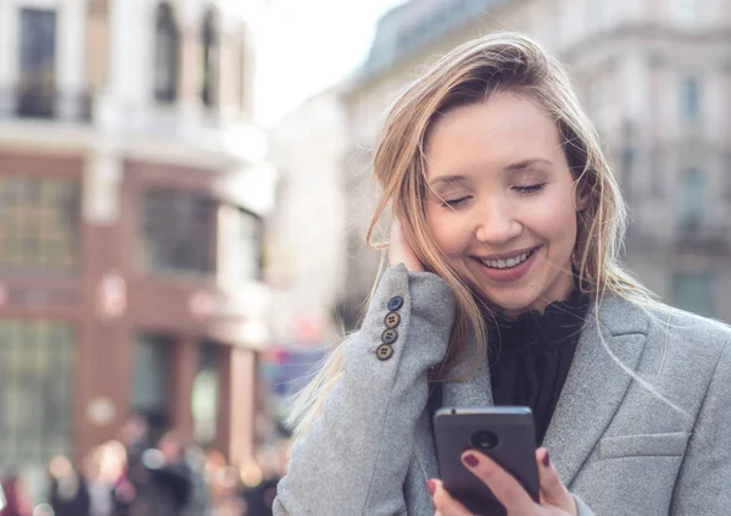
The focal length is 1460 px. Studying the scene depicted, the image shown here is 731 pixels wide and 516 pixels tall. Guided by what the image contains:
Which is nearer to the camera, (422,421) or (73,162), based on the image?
(422,421)

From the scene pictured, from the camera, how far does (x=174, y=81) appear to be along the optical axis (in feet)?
110

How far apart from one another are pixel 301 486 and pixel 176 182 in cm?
3068

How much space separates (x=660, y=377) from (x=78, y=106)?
3046 cm

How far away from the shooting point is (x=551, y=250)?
2512 mm

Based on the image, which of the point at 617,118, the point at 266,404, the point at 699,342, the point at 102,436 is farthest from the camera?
the point at 617,118

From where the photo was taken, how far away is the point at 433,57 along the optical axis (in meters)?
3.12

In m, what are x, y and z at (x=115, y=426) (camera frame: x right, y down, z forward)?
(-5.17, 3.47, 30.19)

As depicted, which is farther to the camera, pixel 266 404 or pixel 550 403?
pixel 266 404

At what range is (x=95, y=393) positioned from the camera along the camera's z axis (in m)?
30.0

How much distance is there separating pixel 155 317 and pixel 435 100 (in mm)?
29495

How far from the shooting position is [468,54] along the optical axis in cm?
258

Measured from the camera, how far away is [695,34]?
44.4 meters

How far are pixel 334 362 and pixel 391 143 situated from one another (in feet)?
1.34

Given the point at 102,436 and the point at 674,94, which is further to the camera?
the point at 674,94

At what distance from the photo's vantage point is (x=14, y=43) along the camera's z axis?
31.4 metres

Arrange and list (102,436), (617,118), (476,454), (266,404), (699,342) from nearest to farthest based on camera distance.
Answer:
(476,454)
(699,342)
(102,436)
(266,404)
(617,118)

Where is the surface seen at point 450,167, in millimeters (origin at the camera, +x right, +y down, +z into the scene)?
(143, -152, 2467)

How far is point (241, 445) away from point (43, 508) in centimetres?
1278

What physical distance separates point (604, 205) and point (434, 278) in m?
0.34

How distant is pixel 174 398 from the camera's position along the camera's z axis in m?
31.4

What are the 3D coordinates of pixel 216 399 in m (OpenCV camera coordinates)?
(-3.39, 3.21, 33.19)

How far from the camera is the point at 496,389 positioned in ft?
8.41
